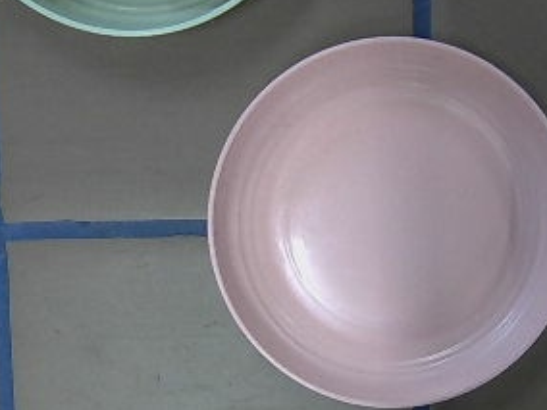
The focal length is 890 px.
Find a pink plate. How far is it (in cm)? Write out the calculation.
Location: (393, 218)
Edge pixels: (391, 37), (391, 409)
Size in pixels = 409 - 37 = 372 px
Real size: about 20.8 cm
Distance from the camera = focal length * real size / size in pixels = 890 * 20.8 / 372 = 49.8 cm
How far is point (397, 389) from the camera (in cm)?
51.5
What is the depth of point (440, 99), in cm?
50.0
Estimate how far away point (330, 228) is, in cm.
51.0
